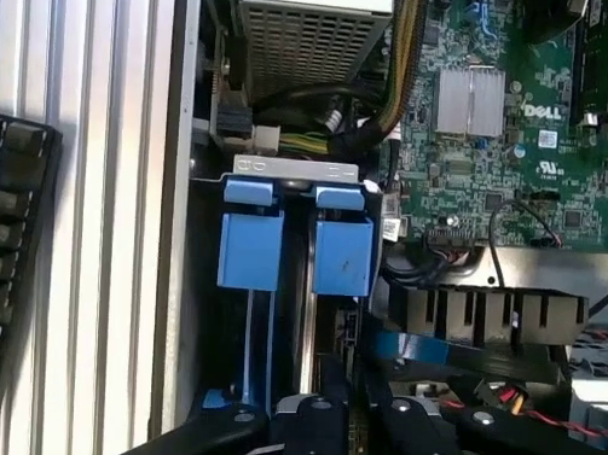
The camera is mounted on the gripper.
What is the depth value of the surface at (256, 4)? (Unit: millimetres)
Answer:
Roughly 159 millimetres from the viewpoint.
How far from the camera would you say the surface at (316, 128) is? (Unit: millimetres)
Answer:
About 312 millimetres.
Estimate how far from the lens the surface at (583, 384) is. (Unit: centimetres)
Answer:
Depth: 24.3 centimetres.
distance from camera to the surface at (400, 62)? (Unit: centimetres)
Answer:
I'd say 23.2 centimetres.
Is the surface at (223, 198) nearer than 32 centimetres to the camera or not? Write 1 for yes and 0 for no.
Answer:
1
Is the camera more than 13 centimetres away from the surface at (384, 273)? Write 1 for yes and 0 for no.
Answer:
1
